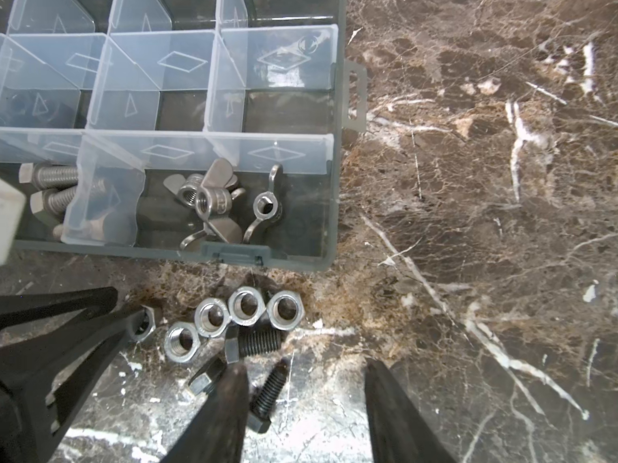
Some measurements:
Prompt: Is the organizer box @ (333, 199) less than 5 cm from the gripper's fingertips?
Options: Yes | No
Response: No

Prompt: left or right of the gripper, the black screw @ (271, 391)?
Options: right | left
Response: left

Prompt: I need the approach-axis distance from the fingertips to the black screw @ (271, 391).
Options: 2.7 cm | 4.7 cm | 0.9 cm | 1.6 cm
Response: 4.7 cm

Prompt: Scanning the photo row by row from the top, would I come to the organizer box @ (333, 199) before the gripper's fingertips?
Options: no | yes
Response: yes

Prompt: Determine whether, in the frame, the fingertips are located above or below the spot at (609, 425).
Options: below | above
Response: above

